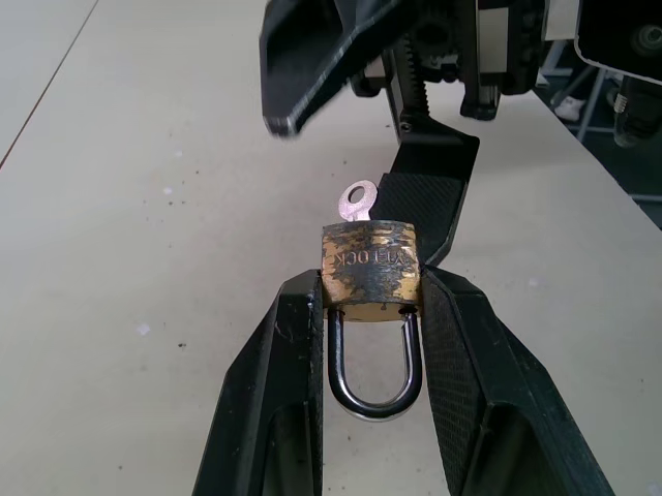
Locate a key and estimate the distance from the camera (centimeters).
[357, 199], 12.0 centimeters
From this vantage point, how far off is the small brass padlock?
9.3 centimeters
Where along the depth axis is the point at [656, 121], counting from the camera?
13.0 centimeters
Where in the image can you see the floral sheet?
I'd need a view that shows the floral sheet, and this one doesn't.
